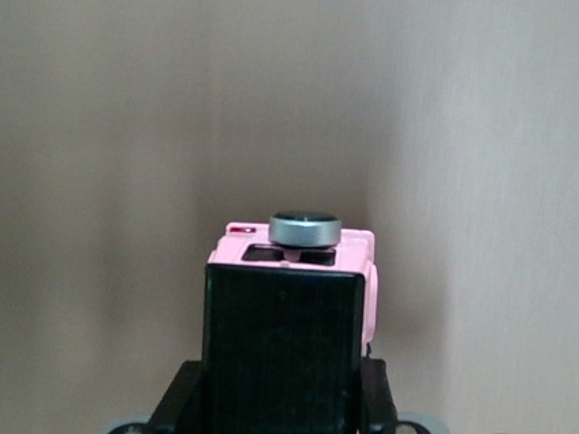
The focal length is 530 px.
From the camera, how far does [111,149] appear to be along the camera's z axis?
0.19 metres

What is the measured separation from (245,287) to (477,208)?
0.09 metres

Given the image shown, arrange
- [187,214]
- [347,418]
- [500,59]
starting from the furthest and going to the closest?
[187,214] > [500,59] > [347,418]

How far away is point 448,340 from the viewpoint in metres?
0.19

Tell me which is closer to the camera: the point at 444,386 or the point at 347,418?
the point at 347,418

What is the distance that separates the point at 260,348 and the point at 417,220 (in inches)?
3.05

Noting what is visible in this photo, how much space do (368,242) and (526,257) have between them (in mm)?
59

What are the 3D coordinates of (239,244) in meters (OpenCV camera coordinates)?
(-0.013, 0.007, 0.145)

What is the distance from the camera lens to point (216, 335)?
13.6cm

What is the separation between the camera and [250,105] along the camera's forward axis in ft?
0.61

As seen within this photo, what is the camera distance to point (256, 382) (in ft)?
0.44

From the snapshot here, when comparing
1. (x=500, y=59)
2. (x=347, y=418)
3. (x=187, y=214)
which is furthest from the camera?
(x=187, y=214)

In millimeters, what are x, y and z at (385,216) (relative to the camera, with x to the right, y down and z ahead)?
(34, 0, 184)

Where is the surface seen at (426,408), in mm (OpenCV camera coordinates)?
(49, 69, 191)

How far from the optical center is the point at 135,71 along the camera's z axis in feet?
0.62

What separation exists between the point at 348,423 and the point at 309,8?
0.13m

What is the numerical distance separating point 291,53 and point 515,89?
0.08m

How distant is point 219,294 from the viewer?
135 millimetres

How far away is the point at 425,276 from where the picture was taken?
18.5 centimetres

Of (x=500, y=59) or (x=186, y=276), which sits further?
(x=186, y=276)

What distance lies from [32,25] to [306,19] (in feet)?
0.33

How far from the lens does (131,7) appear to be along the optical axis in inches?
7.35
